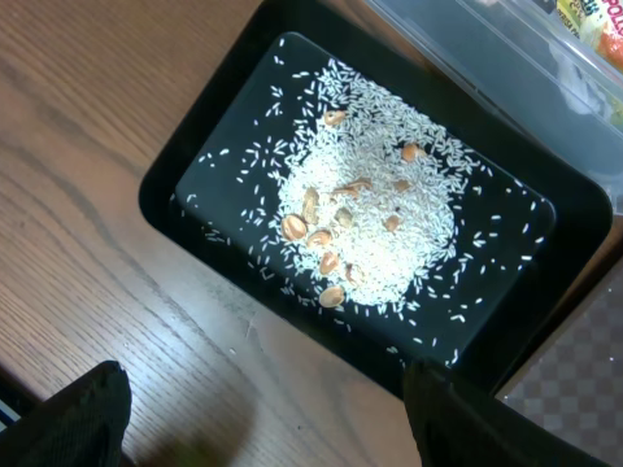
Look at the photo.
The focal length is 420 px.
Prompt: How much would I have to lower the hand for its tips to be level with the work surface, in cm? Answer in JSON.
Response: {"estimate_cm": 22.8}

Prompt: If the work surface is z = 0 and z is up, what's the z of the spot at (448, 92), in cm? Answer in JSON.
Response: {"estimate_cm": 2.2}

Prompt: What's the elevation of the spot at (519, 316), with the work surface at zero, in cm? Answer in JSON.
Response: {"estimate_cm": 1.7}

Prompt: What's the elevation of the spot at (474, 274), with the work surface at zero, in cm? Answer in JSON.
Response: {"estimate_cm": 0.0}

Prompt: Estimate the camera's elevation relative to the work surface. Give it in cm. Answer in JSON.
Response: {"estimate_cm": 32.2}

